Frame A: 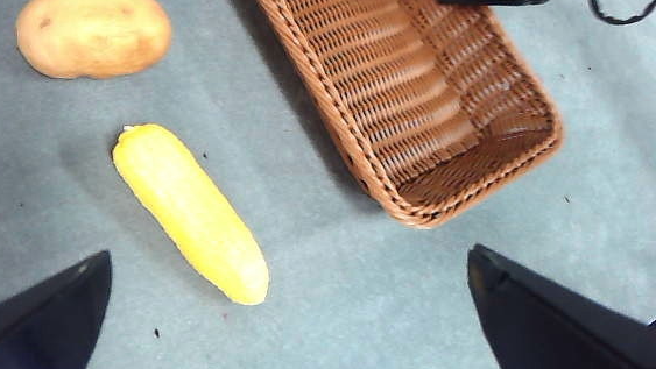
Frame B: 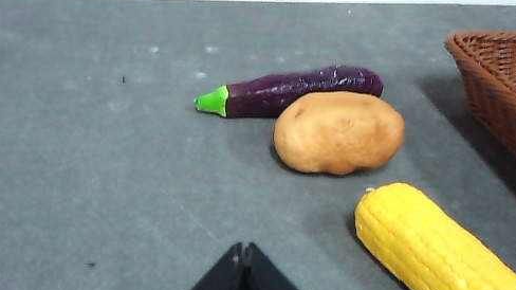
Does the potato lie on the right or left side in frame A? Left
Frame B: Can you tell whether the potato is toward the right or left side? Right
